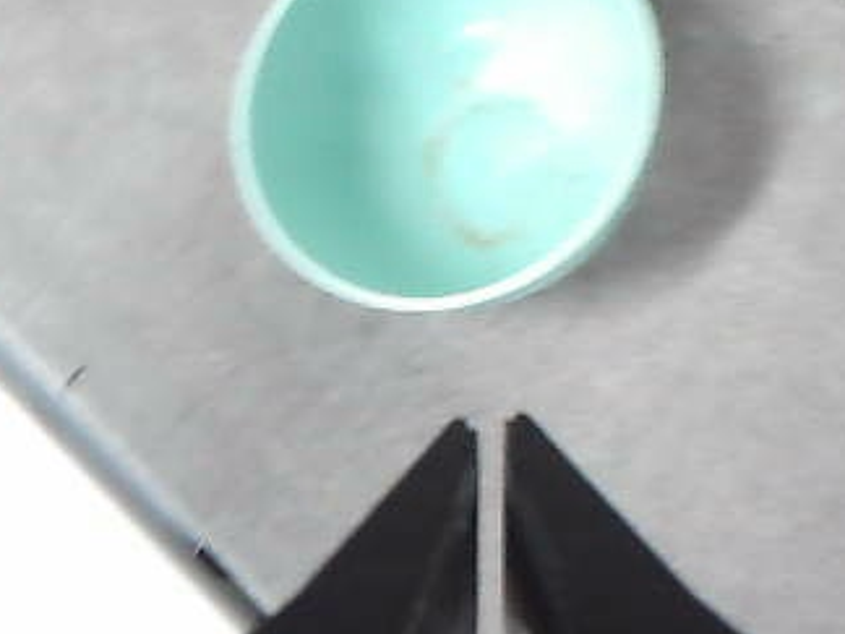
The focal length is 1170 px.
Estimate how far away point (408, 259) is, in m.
0.354
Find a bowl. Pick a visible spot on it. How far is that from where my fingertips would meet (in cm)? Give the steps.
Where the fingertips would meet: pixel (494, 456), depth ≈ 12.3 cm
Bowl: pixel (449, 92), depth ≈ 37.0 cm
Forward = object depth - fingertip depth = 37.0 - 12.3 = 24.7 cm
Right of the fingertips ≈ -1.2 cm
Down from the fingertips ≈ -5.5 cm
Total distance = sqrt(forward^2 + right^2 + down^2) = sqrt(24.7^2 + (-1.2)^2 + (-5.5)^2) = 25.3 cm
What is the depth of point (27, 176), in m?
0.417
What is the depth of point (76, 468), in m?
0.373
